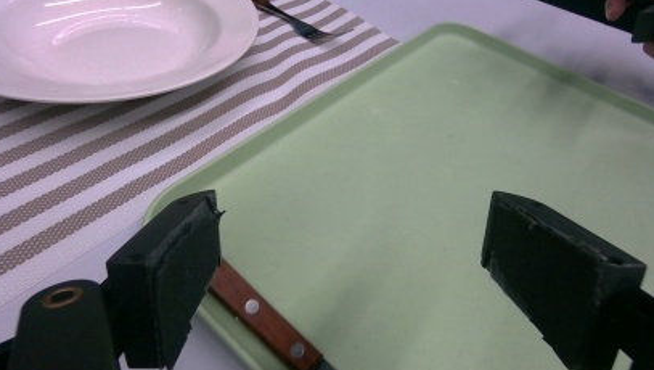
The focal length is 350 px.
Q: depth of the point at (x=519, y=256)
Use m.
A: 0.084 m
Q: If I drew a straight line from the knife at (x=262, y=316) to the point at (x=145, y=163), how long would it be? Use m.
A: 0.124 m
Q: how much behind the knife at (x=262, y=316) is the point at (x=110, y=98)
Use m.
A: 0.033 m
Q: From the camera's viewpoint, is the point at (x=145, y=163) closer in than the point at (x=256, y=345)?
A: No
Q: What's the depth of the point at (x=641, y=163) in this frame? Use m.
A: 0.285 m
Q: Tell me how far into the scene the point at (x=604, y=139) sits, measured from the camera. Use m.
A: 0.298 m
